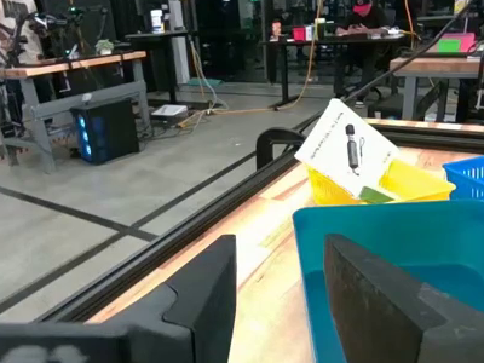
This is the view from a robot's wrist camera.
How far to the left or right of where the gripper is pointing is the yellow box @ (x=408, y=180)? Tell me briefly.
Answer: Something like 0.189 m to the right.
Is the yellow box beyond where the jaws end up after a 0.5 m advance along their pointing direction?
Answer: no
